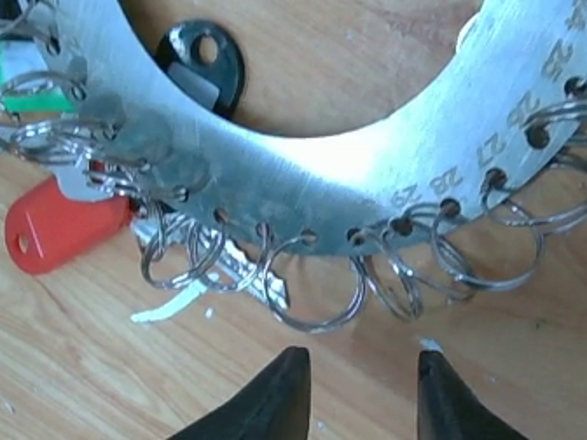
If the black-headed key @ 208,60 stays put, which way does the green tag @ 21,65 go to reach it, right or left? right
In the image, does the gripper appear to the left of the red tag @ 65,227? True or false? false
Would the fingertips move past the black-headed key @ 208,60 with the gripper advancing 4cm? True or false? false
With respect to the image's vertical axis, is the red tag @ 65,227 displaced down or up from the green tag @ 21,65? down
